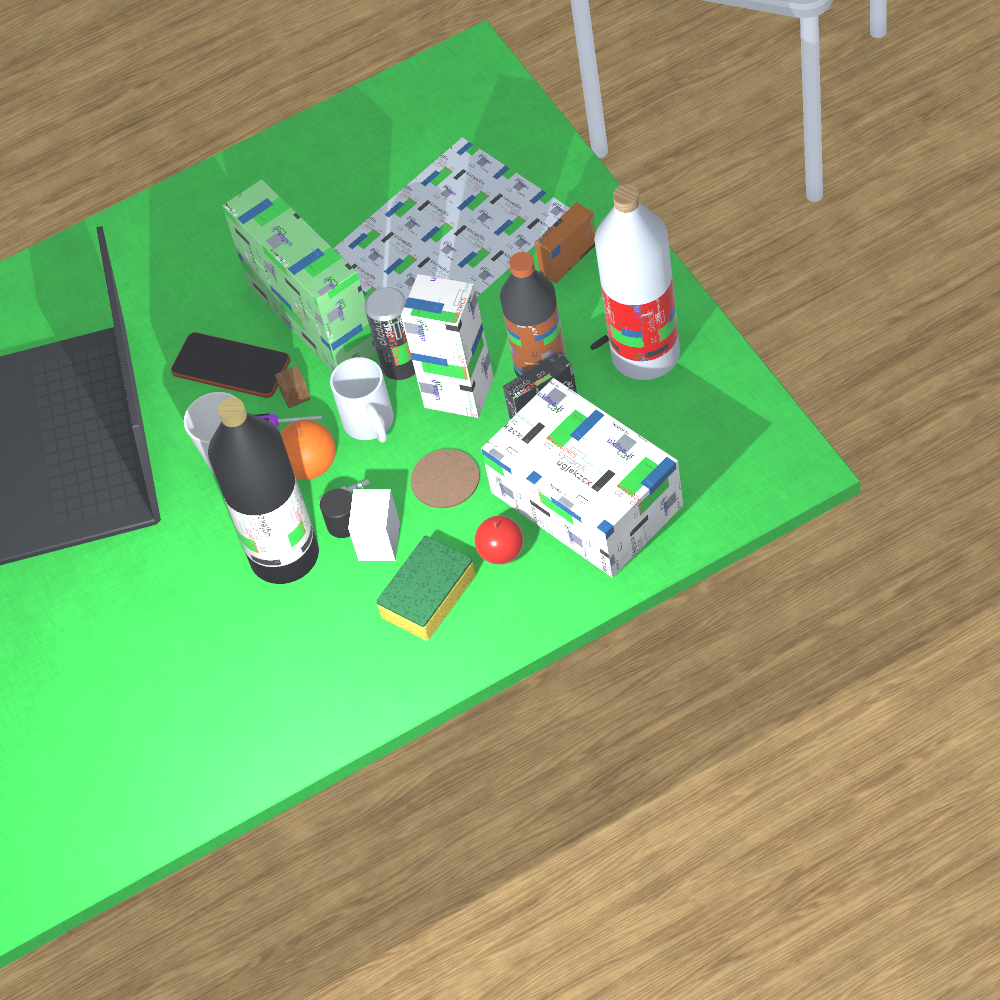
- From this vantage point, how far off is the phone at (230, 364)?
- 3.29 metres
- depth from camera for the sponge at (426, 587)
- 3.02 metres
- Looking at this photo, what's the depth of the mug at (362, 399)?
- 3.13 metres
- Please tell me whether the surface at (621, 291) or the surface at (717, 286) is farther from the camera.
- The surface at (717, 286)
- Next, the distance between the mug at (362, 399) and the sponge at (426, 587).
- 0.27 metres
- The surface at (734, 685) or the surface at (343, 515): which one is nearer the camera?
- The surface at (343, 515)
